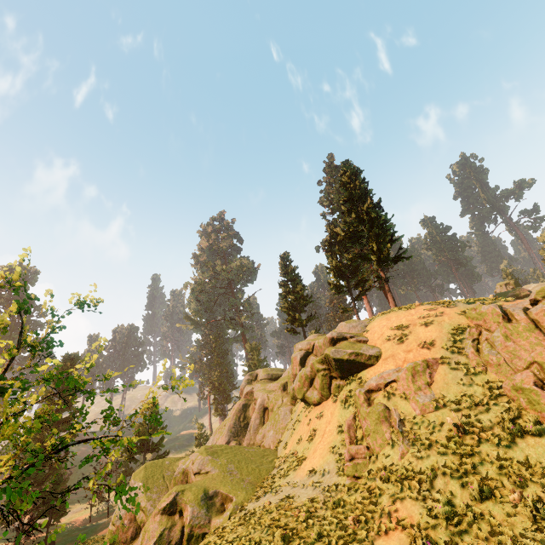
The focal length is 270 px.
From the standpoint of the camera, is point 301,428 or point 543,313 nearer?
point 543,313

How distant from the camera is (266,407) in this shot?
2762cm

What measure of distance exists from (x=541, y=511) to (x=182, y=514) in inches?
630

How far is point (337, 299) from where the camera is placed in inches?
2616

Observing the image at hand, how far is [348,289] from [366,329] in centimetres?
1538

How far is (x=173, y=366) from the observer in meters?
76.4

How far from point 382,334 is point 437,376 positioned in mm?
4558

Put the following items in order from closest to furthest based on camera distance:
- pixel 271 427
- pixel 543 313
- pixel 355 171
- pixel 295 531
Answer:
pixel 295 531
pixel 543 313
pixel 271 427
pixel 355 171

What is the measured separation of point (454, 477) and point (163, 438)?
38510 millimetres

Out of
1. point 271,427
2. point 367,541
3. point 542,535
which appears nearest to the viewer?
point 542,535

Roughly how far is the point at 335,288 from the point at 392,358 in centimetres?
1927

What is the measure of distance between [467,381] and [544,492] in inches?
180

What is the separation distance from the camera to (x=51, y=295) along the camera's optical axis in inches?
262

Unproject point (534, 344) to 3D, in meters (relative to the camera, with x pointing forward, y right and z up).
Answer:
(11.06, 10.63, -2.92)

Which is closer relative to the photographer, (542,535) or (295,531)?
(542,535)

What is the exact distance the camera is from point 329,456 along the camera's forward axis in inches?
543

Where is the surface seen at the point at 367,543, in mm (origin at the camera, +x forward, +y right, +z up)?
(8602, 2997, -8561)

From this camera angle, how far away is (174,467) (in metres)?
22.5

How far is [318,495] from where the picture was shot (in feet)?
38.7

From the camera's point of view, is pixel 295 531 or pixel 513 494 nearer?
pixel 513 494

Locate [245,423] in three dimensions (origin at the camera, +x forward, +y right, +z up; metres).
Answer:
(30.16, -2.97, -16.73)

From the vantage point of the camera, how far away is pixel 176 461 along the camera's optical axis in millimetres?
23344

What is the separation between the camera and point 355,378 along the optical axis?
52.5 ft
